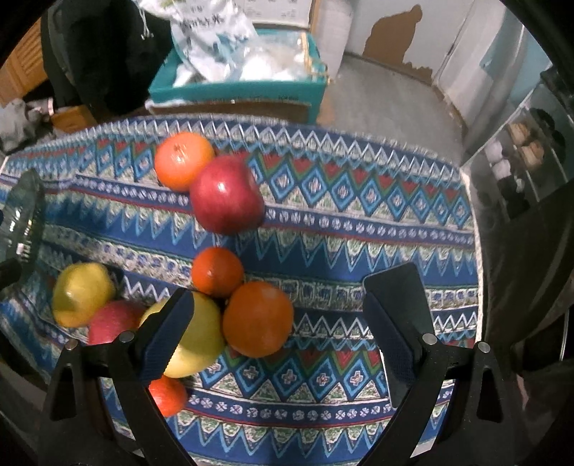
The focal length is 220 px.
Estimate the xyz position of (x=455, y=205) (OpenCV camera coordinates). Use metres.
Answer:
(0.246, -0.037, 0.232)

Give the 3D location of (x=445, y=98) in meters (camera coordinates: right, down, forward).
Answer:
(1.151, -0.919, 0.972)

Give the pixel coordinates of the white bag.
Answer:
(212, 26)

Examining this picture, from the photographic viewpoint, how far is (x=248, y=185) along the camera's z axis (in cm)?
18.0

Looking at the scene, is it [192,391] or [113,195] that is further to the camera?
[113,195]

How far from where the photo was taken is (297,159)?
9.66 inches

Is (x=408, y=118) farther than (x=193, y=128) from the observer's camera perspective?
Yes

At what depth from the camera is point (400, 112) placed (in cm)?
87.1

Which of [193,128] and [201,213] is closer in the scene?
[201,213]

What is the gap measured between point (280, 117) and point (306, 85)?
0.096 meters

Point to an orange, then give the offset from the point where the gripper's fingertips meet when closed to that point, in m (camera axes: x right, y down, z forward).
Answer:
[257, 318], offset (-0.016, 0.027, 0.023)

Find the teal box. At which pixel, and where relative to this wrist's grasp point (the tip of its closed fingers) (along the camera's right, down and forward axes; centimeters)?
(236, 89), offset (-7.6, -29.7, 21.1)

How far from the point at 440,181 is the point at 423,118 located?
101.7cm

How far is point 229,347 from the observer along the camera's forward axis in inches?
7.35

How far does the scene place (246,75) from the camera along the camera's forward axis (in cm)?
35.0

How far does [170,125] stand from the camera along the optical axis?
0.802 feet

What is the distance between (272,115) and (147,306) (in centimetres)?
40.3

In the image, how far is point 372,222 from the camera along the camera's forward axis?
23.9cm

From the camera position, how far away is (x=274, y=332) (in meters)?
0.151

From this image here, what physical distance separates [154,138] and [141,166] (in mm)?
41
